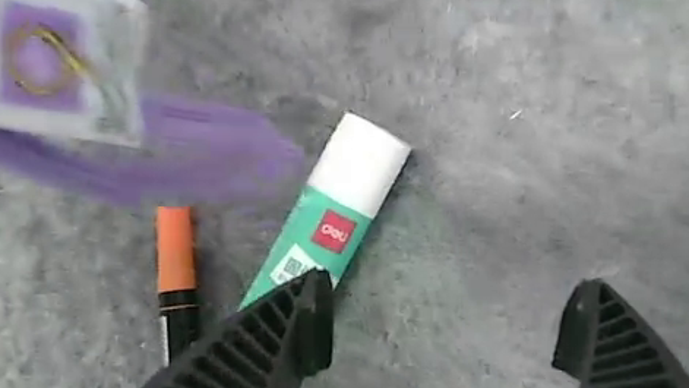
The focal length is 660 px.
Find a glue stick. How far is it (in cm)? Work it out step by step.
Pixel: (360, 164)
Edges: (295, 208), (360, 244)
Apparent size = sqrt((360 - 295)**2 + (244 - 208)**2) = 74 px
Actual size ~ 2.0 cm
Depth = focal length * actual size / apparent size = 660 * 2.0 / 74 = 17.8 cm
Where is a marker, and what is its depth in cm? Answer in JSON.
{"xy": [174, 220], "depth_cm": 19.5}
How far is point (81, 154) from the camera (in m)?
0.216
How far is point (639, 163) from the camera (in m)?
0.168
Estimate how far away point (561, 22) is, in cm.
18.3
